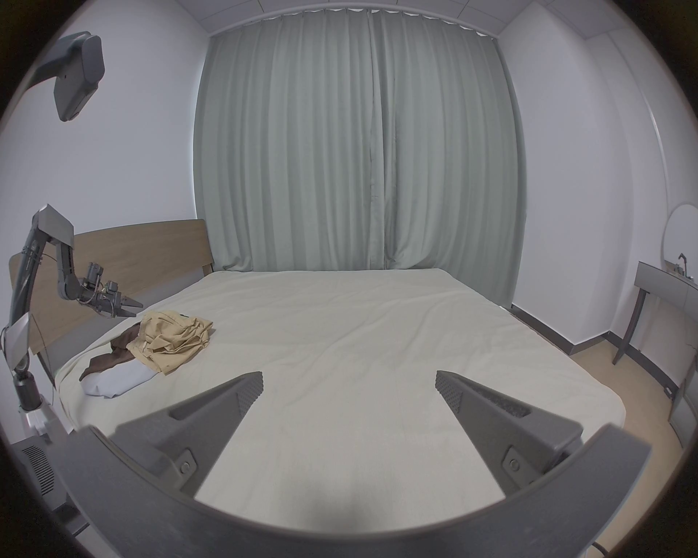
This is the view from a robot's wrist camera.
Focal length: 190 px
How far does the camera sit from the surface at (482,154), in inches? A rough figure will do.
44
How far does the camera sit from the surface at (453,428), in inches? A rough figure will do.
11
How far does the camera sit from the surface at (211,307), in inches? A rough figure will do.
32
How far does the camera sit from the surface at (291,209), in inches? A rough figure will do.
54
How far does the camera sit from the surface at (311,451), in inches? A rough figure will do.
10
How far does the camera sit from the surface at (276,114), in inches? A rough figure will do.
43
